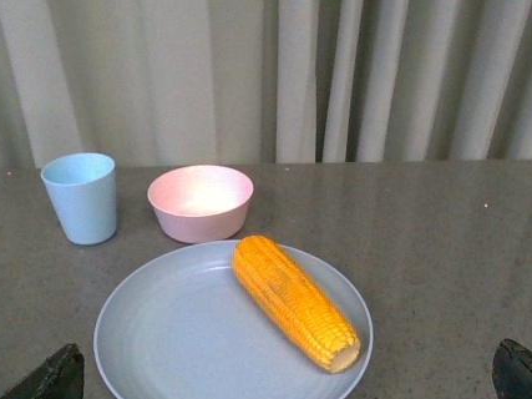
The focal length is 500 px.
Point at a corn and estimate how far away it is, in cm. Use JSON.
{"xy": [283, 288], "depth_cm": 41.7}
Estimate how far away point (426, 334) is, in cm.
43.8
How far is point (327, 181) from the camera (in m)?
0.701
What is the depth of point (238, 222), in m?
0.566
